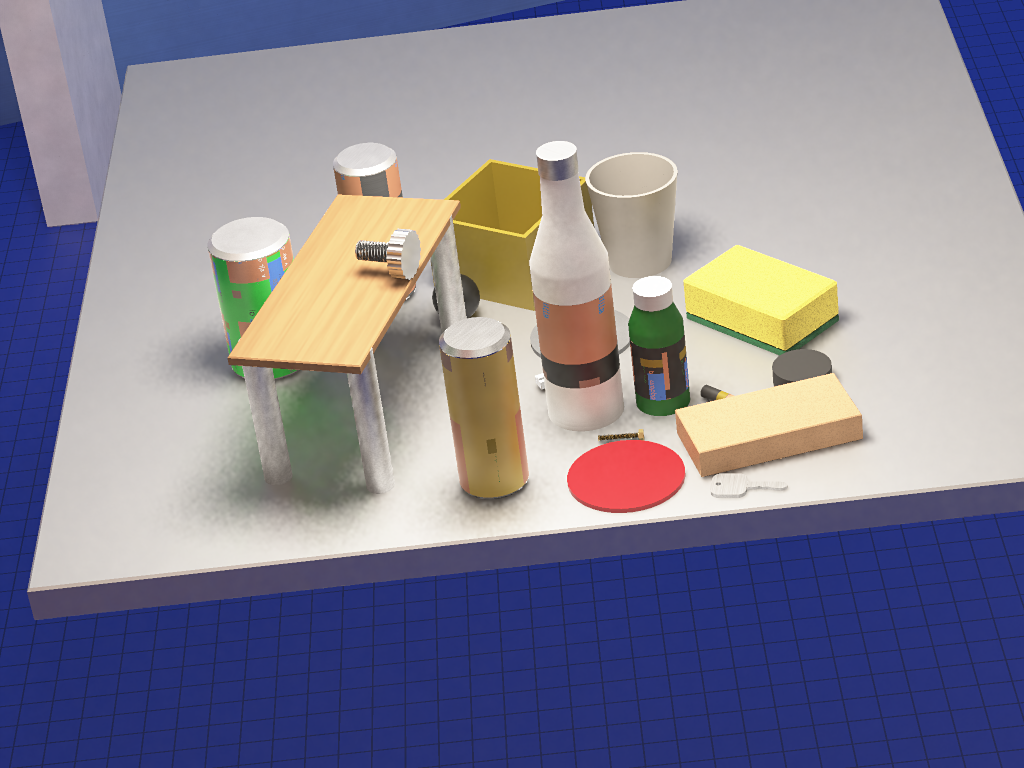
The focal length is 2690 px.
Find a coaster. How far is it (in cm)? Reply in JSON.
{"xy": [626, 476], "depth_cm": 202.3}
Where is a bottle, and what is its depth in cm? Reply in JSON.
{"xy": [573, 301], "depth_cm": 202.3}
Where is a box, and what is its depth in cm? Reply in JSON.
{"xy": [768, 424], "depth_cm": 202.6}
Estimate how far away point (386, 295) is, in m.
2.045
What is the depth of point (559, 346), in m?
2.048
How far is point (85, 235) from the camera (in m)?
4.358
